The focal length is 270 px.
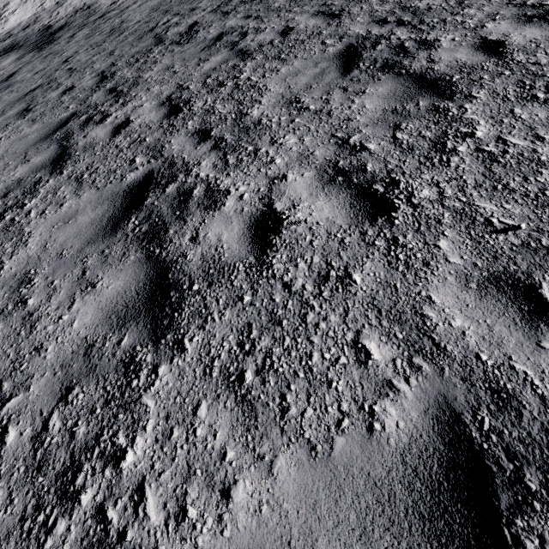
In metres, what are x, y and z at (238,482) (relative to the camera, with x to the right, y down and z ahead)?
(-0.20, 1.18, 1.56)

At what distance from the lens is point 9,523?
1692 mm

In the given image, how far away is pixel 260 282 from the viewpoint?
2316 millimetres

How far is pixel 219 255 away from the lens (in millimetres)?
2600

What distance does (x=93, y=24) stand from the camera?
488 inches

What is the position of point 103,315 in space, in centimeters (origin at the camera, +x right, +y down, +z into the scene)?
(-155, 37, 249)

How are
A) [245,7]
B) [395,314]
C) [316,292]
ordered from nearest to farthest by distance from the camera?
1. [395,314]
2. [316,292]
3. [245,7]

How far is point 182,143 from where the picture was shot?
405cm

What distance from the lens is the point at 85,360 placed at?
7.38 ft

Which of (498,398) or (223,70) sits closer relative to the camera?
(498,398)

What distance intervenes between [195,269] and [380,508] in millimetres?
2118

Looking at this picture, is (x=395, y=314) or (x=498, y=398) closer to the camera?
(x=498, y=398)

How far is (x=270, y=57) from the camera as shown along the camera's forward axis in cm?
525

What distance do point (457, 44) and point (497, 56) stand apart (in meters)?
0.69

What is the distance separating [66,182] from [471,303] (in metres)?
5.29

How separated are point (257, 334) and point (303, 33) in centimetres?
650

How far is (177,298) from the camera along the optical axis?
2.40 meters

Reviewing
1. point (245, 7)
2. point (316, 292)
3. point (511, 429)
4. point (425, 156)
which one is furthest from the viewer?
point (245, 7)

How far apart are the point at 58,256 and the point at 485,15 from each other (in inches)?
276

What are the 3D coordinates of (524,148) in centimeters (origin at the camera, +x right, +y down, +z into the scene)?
(232, -117, 255)

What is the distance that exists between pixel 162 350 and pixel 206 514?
109 cm

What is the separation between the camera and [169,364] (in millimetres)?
2066

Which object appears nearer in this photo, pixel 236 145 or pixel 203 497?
pixel 203 497
